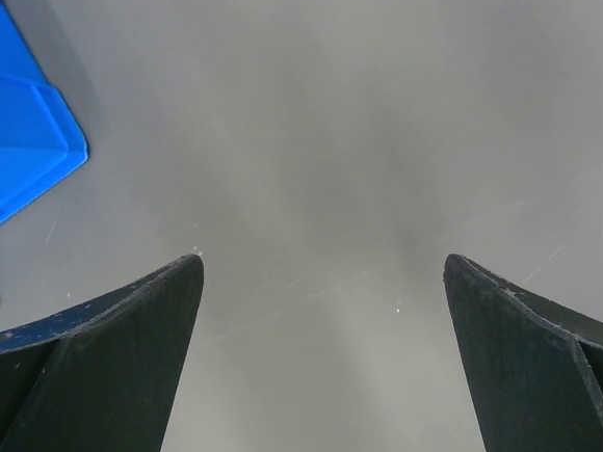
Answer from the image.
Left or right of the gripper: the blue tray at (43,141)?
left

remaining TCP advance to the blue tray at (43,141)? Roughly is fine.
approx. 11 cm

